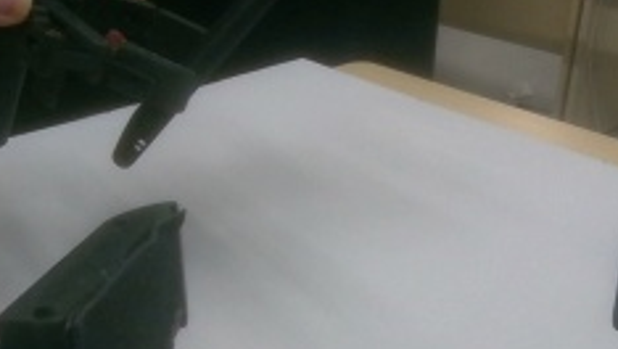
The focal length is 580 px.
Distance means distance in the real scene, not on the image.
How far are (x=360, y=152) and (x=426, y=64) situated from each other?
1176 millimetres

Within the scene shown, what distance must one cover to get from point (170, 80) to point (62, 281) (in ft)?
0.781

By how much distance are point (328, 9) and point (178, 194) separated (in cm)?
131.4

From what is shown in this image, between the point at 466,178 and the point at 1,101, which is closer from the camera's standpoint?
the point at 1,101

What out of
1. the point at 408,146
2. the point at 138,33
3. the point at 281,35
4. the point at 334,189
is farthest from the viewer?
the point at 281,35

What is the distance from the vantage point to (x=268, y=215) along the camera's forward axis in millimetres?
414

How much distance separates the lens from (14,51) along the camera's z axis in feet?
0.941

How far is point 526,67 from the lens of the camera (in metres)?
2.320

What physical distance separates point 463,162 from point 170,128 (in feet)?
0.911

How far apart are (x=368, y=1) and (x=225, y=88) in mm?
1120

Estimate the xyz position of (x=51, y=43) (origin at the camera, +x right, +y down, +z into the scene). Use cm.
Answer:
(-11.8, -6.0, 27.4)

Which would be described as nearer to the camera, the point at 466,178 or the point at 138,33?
the point at 138,33

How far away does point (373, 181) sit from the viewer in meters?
0.450

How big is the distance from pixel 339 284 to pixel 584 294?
0.464 ft

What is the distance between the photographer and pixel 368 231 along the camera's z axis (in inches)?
15.28

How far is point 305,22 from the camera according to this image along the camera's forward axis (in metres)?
1.635

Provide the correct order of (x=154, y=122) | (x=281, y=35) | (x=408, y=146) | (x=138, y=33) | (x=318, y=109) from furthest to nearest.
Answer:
(x=281, y=35), (x=318, y=109), (x=408, y=146), (x=138, y=33), (x=154, y=122)

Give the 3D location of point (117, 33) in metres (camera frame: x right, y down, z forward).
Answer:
(-0.112, -0.083, 0.351)

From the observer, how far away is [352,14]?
1.698 m

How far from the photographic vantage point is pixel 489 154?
47.8 centimetres

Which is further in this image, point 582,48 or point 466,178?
point 582,48

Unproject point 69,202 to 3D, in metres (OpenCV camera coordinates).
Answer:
(-0.179, 0.021, 0.446)

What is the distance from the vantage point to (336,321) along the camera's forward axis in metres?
0.311
